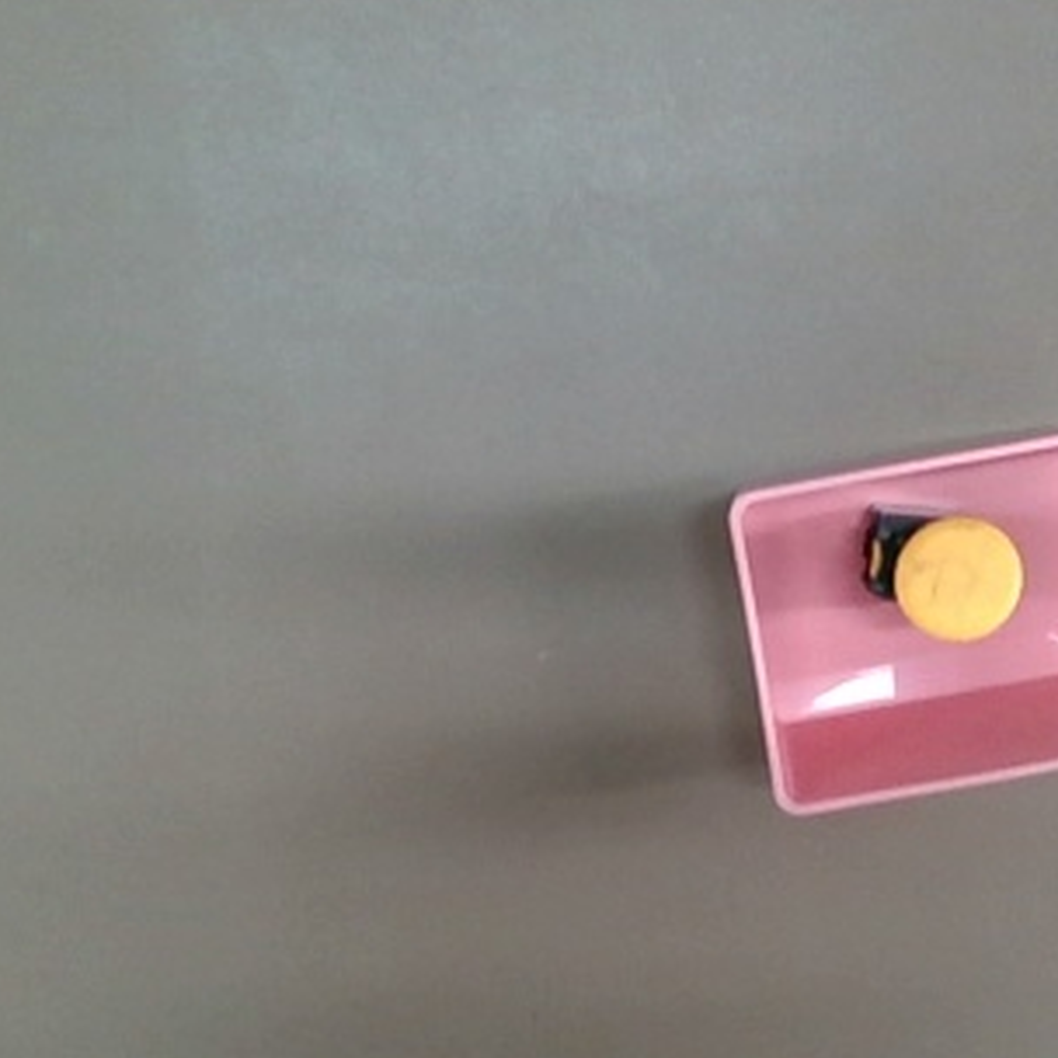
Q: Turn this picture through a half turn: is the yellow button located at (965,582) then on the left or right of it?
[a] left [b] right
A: a
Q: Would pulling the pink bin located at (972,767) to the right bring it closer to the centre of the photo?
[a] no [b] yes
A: a
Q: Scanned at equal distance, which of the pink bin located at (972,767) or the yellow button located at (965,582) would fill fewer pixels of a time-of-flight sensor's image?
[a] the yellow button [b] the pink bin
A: a
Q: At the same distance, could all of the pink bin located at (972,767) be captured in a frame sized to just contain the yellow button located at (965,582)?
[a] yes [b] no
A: b
